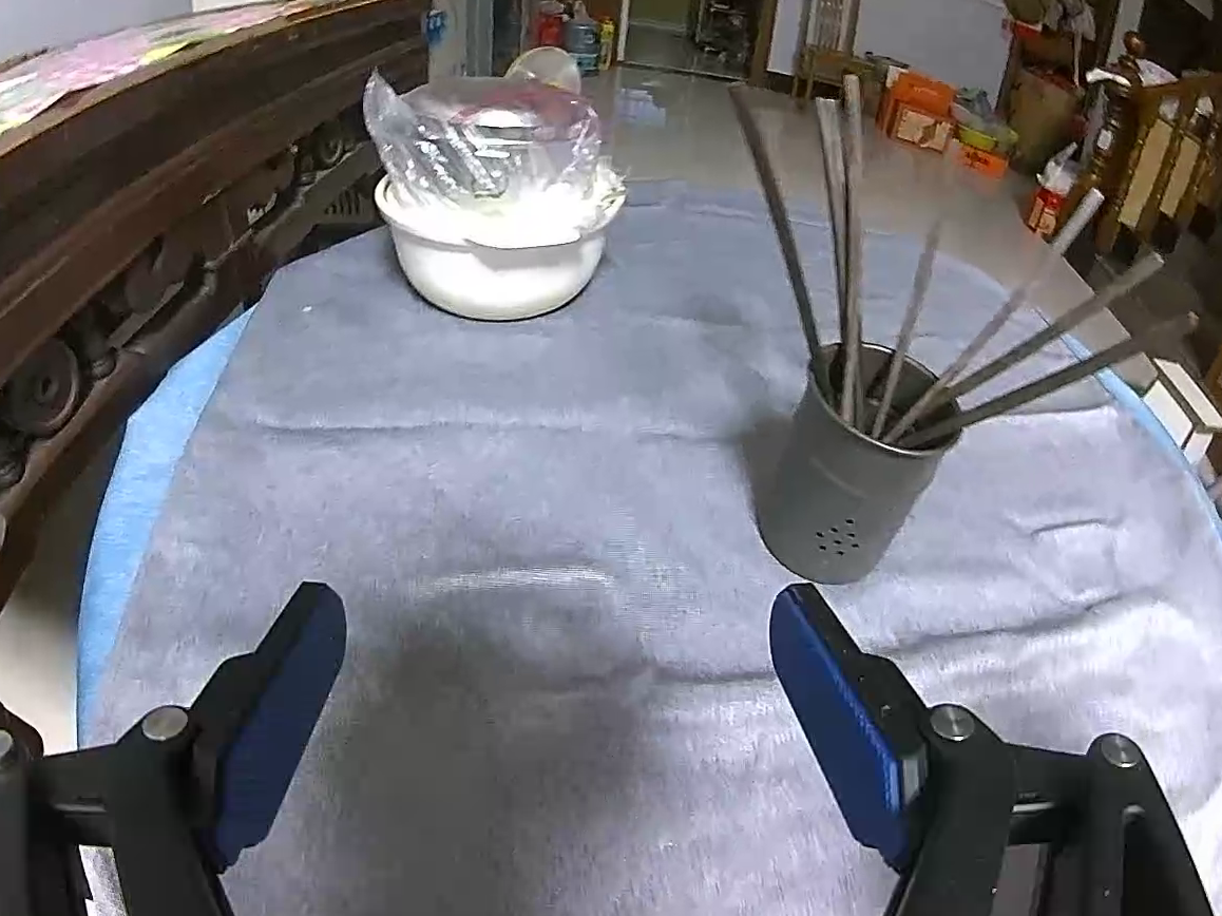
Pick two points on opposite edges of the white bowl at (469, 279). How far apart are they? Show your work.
Actual span ~ 14.5 cm
Edges: (392, 238), (588, 282)
Apparent span = sqrt((588 - 392)**2 + (282 - 238)**2) = 201 px
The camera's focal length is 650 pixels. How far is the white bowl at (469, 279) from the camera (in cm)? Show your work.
Depth = focal length * actual span / apparent span = 650 * 14.5 / 201 = 46.9 cm
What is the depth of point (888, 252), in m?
0.623
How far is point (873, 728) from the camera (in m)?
0.072
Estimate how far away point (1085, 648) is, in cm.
27.3
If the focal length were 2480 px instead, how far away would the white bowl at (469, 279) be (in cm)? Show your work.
Depth = focal length * actual span / apparent span = 2480 * 14.5 / 201 = 178.9 cm
